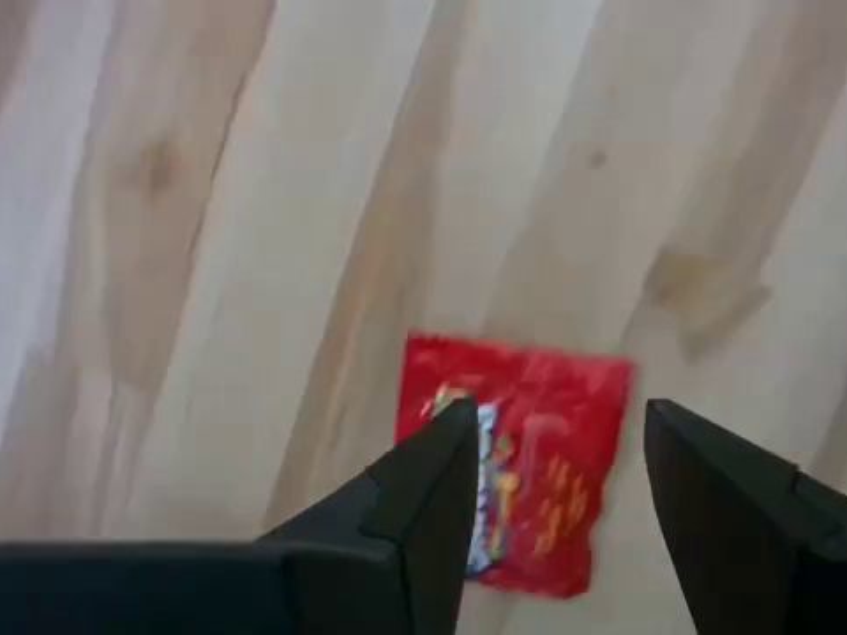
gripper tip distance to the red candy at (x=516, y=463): 3.2in.
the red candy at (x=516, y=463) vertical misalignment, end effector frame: 2.0in down.
